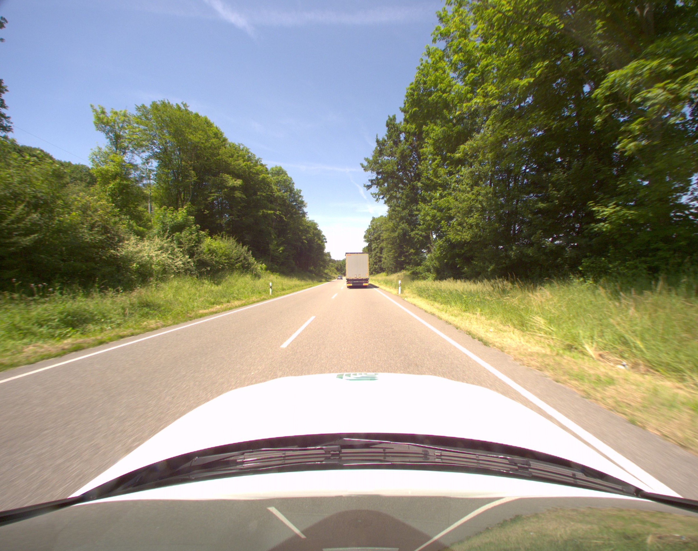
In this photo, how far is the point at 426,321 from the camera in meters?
8.28

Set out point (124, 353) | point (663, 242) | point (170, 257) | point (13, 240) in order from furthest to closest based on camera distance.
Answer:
point (170, 257) > point (13, 240) > point (663, 242) > point (124, 353)

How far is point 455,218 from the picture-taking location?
50.9ft

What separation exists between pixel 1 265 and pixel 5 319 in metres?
7.18

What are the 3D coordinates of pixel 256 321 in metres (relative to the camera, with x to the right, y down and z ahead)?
(-3.27, 1.59, 8.79)

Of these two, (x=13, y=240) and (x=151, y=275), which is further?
(x=151, y=275)

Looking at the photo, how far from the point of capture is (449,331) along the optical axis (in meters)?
6.79

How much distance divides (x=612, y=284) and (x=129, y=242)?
23444 mm

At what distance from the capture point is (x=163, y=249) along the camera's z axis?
18.8 meters

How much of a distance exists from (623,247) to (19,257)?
72.1 feet

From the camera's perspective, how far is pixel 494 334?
20.2 ft

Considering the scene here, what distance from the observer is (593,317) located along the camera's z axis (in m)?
6.92

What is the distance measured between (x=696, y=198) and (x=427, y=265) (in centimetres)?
1889

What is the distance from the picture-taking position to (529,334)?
22.8ft

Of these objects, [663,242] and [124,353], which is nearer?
[124,353]

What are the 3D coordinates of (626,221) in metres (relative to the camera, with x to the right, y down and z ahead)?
(9.55, -1.83, 9.16)

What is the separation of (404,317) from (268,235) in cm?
5084

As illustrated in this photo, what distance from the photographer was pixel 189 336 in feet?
22.1

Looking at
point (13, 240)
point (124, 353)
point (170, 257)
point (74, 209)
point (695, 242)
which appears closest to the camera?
point (124, 353)

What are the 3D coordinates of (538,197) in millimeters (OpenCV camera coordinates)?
(7364, -3002, 10426)

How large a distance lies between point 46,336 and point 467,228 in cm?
1697

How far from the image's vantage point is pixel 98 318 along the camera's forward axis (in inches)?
343
